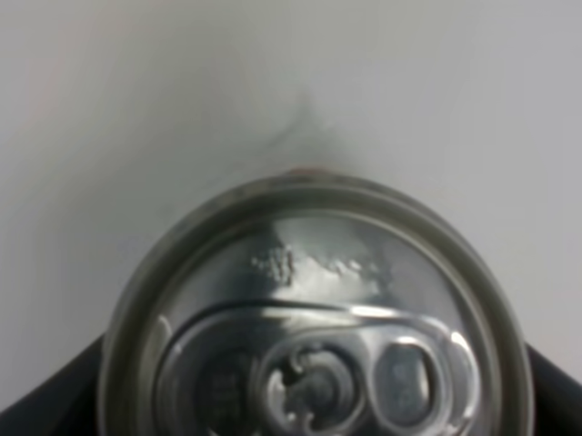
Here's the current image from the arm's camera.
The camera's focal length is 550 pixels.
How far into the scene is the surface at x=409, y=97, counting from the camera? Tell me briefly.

The surface at x=409, y=97 appears at a camera distance of 32.6 centimeters.

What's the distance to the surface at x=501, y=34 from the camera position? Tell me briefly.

The estimated depth of the surface at x=501, y=34 from the camera is 33.8 centimeters.

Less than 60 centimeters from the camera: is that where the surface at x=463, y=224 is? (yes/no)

Yes.

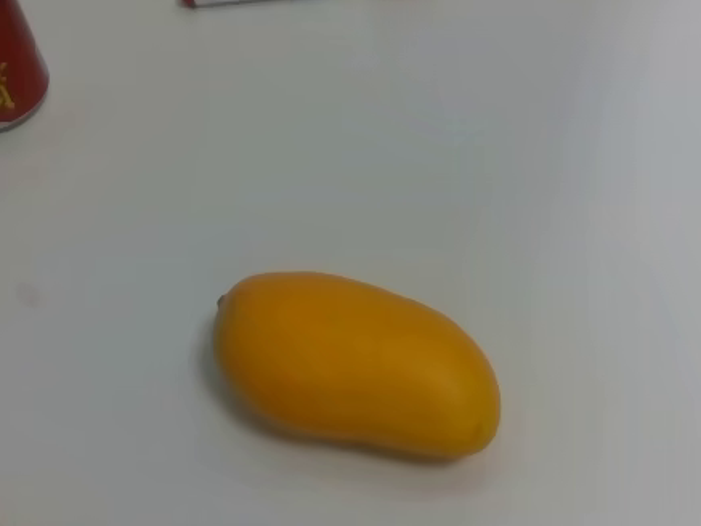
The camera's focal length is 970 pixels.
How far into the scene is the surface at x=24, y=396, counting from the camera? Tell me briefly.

The surface at x=24, y=396 appears at a camera distance of 41.6 centimeters.

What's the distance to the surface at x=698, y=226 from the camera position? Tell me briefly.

The estimated depth of the surface at x=698, y=226 from the camera is 44.6 centimeters.

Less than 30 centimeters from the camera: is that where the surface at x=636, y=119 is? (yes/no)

No.

